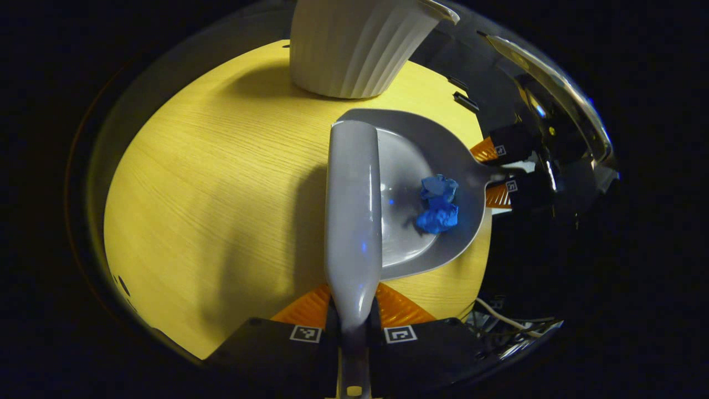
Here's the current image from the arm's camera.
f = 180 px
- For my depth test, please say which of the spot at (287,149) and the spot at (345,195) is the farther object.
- the spot at (287,149)
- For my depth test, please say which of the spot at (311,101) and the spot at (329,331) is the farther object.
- the spot at (311,101)
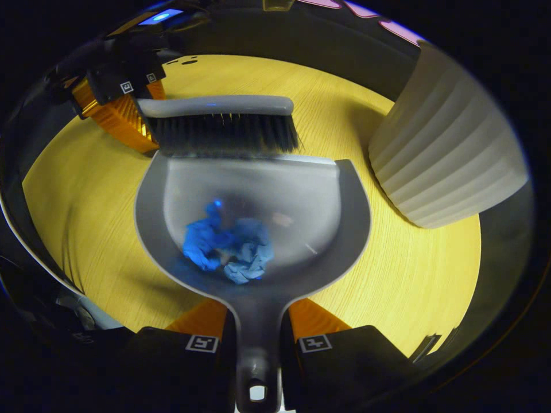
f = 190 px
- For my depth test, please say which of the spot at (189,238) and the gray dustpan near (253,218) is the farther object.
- the gray dustpan near (253,218)
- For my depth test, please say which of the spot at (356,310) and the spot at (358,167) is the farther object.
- the spot at (358,167)
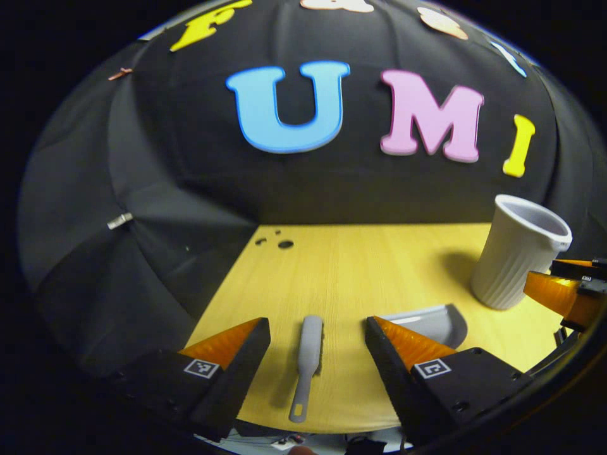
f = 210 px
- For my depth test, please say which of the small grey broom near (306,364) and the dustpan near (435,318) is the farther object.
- the dustpan
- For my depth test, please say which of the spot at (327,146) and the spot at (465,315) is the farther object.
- the spot at (327,146)
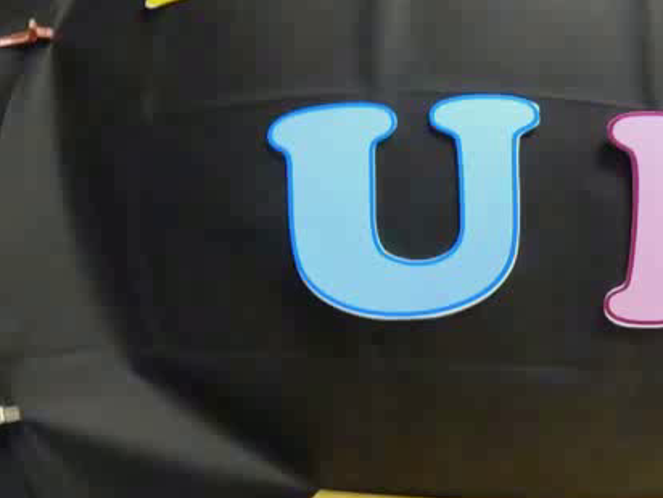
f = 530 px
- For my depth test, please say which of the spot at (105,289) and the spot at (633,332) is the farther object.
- the spot at (105,289)
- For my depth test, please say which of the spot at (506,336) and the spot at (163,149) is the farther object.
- the spot at (163,149)
